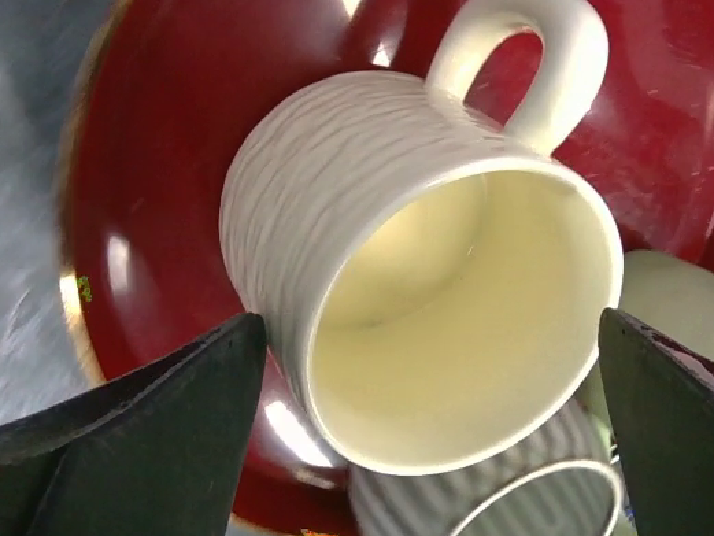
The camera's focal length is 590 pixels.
the handle near (576,55) depth from viewpoint ... 133 mm
the surface at (661,4) depth from viewpoint ... 220 mm
the red tray near (191,41) depth from viewpoint ... 174 mm
the surface at (151,14) depth from viewpoint ... 163 mm
the cream-yellow mug near (328,178) depth from viewpoint ... 136 mm
the surface at (185,533) depth from viewpoint ... 106 mm
distance camera to the surface at (628,107) ... 238 mm
sensor-to-surface at (472,43) distance ... 158 mm
